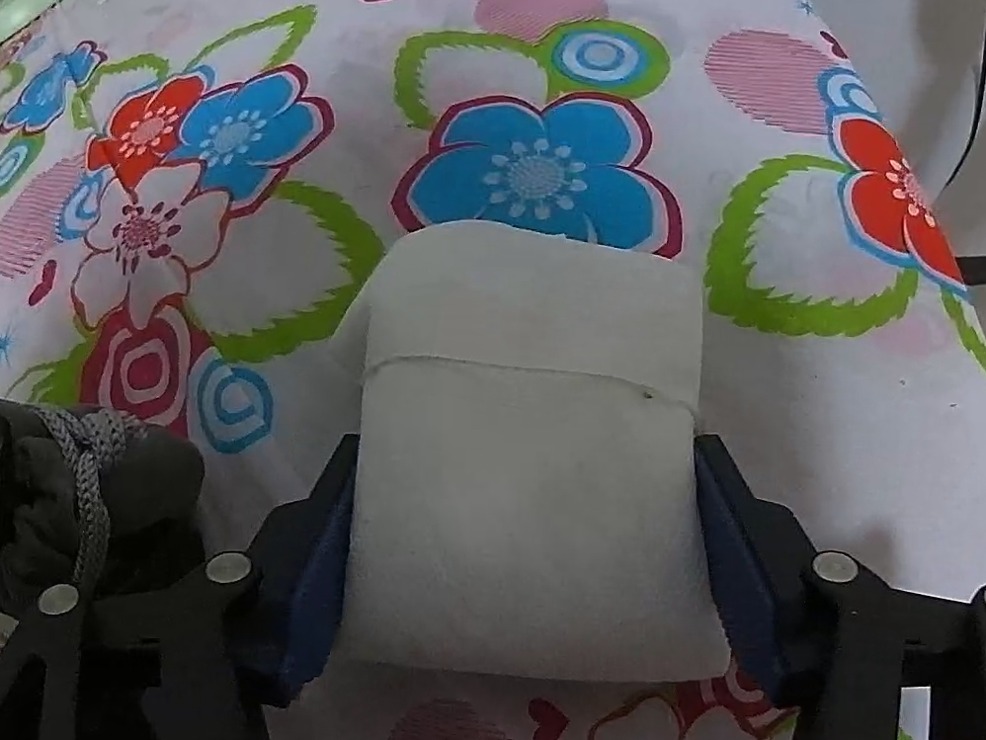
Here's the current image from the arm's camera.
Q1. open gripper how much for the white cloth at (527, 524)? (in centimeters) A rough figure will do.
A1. 6 cm or so.

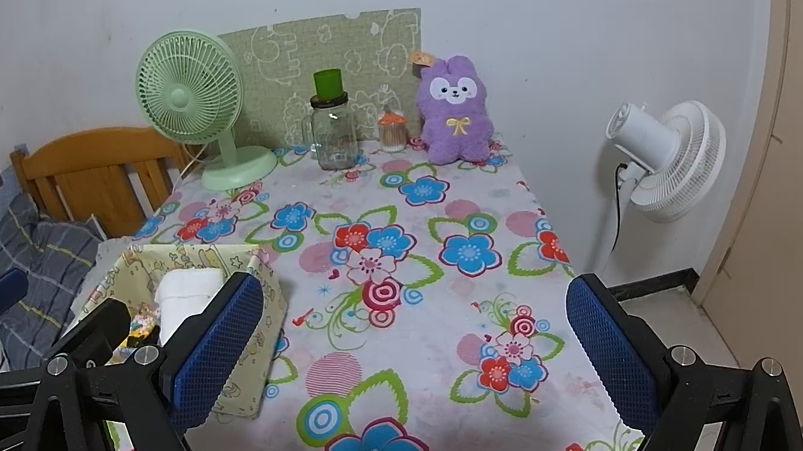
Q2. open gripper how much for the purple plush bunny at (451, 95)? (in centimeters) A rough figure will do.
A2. 12 cm or so.

